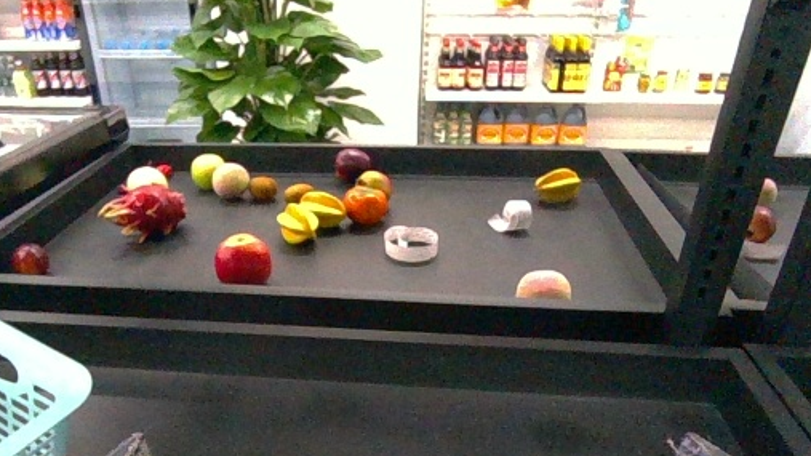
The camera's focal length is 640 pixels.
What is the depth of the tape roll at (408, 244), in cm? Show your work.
Real size ≈ 9.2 cm
Edges: (386, 244), (437, 244)
Apparent size = 437 - 386 = 51 px
Depth = focal length · real size / apparent size = 640 · 9.2 / 51 = 115.5 cm
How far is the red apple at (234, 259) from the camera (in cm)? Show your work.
Real size ≈ 9.1 cm
Edges: (215, 259), (271, 259)
Apparent size = 271 - 215 = 56 px
Depth = focal length · real size / apparent size = 640 · 9.1 / 56 = 104.0 cm
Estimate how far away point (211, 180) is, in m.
1.449
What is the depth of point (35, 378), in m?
0.503
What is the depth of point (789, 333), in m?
0.789
